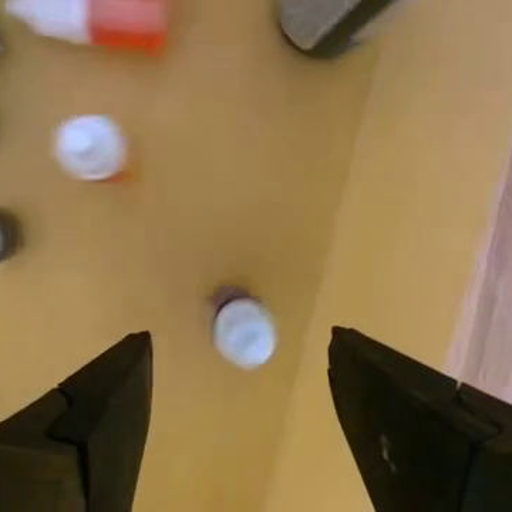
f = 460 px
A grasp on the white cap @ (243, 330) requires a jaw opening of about 2.0 centimetres.
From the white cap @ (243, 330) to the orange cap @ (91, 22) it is 10.2 centimetres.
